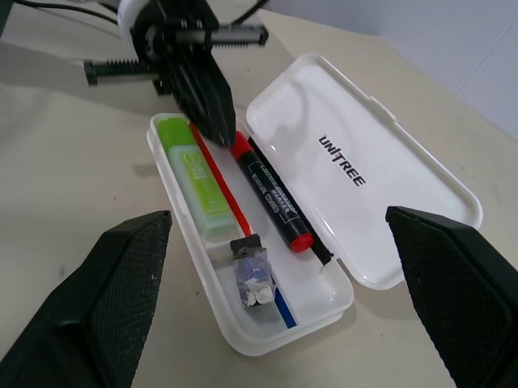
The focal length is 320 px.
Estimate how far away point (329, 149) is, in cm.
25.5
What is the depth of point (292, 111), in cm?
27.7
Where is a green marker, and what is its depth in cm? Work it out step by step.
Position in the image: (209, 209)
Opposite edges: (178, 184), (209, 168)
Apparent size = sqrt((209 - 178)^2 + (184 - 168)^2) = 35 px
Physical size: about 2.5 cm
Distance from the camera = focal length * physical size / apparent size = 320 * 2.5 / 35 = 22.9 cm
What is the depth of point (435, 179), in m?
0.214
